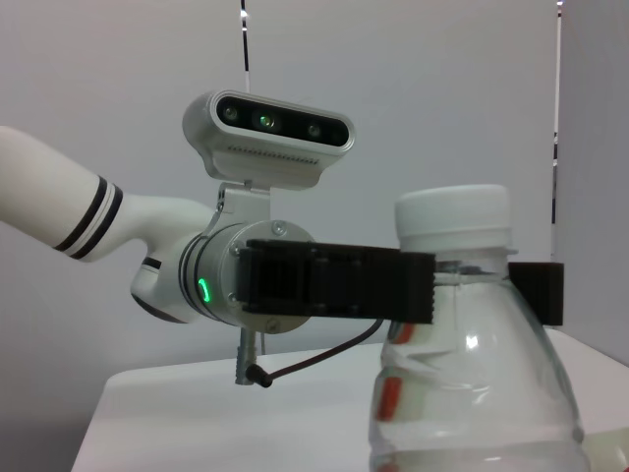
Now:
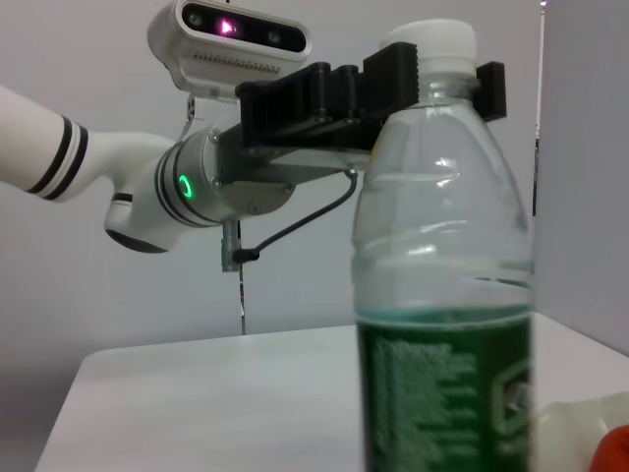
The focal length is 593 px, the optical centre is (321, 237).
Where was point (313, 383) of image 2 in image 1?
[331, 407]
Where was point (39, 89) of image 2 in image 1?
[64, 118]
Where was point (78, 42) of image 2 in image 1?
[101, 72]
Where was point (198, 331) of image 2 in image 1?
[218, 351]
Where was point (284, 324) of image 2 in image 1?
[303, 343]
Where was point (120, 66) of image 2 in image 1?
[142, 94]
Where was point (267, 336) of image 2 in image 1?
[287, 356]
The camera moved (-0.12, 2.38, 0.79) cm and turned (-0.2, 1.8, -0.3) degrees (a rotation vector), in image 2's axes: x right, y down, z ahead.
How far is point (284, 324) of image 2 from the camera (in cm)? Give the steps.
Match in image 1: (303, 343)
Lens distortion: small
Without the rotation = (303, 343) rotated by (0.2, -1.8, 0.3) degrees = (284, 341)
Disparity in y = 341 - 324 = 17 px
Pixels from centre = 341 - 237 = 104 px
Depth = (focal length · move down - pixels from centre · move ahead) / disparity = (593 · 2.38 - 104 · 0.79) / 17 = (1411.34 - 82.16) / 17 = 1329.18 / 17 = 78.2 cm
